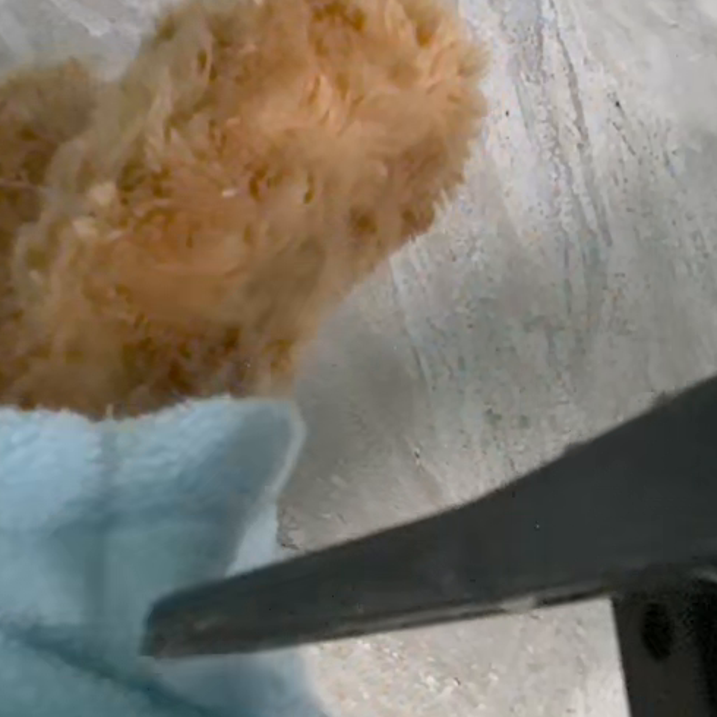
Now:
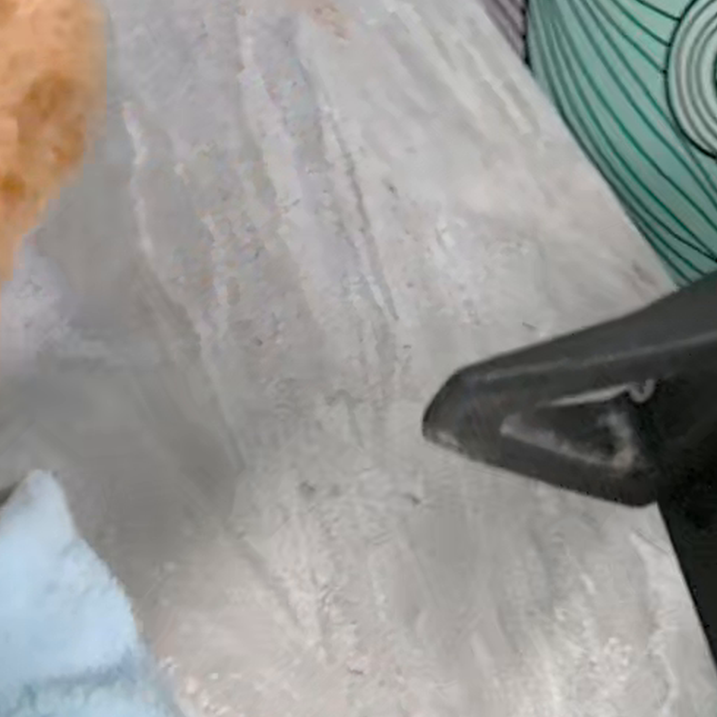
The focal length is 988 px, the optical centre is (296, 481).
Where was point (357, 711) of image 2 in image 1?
[528, 656]
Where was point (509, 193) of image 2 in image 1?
out of view
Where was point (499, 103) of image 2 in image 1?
out of view
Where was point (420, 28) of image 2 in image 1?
out of view
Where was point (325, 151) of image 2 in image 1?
[544, 61]
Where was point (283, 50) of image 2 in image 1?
out of view
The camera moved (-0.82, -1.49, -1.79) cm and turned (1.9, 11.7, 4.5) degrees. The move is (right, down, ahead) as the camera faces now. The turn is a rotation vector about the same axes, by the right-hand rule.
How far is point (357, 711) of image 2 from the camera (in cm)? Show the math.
In image 1: (528, 656)
Lens distortion: small, but non-square pixels can throw off triangulation
Depth ≈ 34.8 cm
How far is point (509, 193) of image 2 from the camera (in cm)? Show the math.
In image 1: out of view, so can't triangulate
Depth ≈ 53.1 cm
